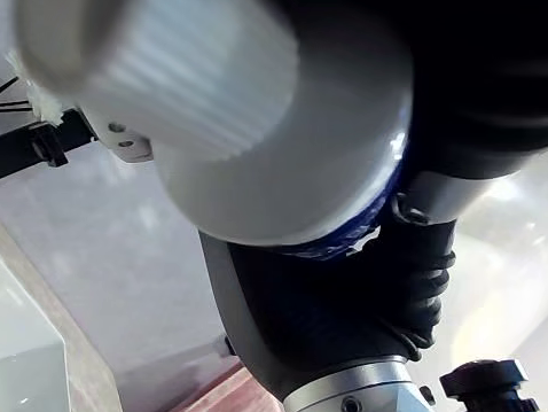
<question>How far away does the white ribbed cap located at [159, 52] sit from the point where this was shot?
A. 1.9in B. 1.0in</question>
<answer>A</answer>
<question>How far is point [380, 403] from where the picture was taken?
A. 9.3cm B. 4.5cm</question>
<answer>A</answer>
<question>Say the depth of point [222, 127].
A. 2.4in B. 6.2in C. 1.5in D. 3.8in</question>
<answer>A</answer>
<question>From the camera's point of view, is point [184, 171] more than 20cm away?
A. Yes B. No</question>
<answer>B</answer>
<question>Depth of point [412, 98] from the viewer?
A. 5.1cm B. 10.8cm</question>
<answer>A</answer>
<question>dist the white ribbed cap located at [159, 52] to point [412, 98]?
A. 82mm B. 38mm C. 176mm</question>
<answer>B</answer>
